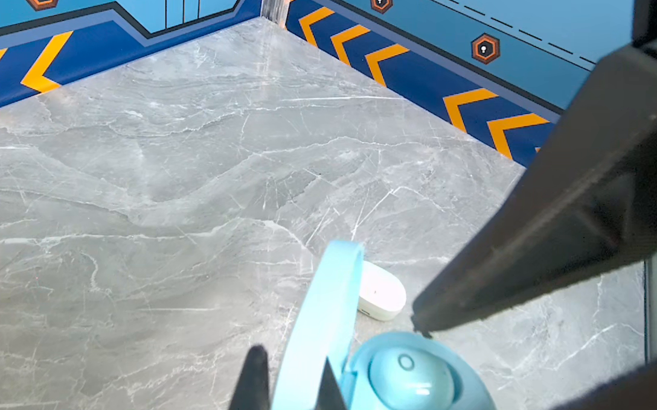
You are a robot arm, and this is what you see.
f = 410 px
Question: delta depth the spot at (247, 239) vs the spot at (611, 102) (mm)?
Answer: 326 mm

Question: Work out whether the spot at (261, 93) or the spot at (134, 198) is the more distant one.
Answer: the spot at (261, 93)

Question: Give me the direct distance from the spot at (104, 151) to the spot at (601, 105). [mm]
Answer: 475 mm

